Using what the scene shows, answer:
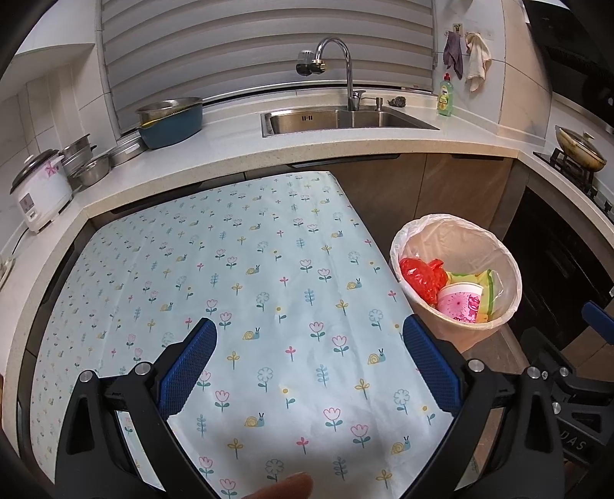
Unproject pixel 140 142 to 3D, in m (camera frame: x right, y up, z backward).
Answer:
(-0.656, 0.417, -0.686)

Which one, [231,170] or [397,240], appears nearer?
[397,240]

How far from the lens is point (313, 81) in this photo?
896 mm

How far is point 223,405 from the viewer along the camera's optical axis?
7.35 inches

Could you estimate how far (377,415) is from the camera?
0.564 feet

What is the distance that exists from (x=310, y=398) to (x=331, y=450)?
0.190ft

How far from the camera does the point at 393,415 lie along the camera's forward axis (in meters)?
0.169

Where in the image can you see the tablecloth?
[268,288]

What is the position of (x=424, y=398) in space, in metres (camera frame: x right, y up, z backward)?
(0.113, -0.145, -0.175)

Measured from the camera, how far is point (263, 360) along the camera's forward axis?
0.224 meters

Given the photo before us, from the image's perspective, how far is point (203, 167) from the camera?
483 mm

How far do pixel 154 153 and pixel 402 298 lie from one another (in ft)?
2.826

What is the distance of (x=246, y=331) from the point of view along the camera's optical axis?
0.251 metres

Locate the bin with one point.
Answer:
(456,268)

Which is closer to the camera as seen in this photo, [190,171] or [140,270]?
[140,270]

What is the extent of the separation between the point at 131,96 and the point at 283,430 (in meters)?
1.320

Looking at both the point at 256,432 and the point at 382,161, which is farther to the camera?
the point at 382,161

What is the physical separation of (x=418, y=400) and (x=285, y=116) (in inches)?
39.74

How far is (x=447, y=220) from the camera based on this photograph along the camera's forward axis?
408 millimetres
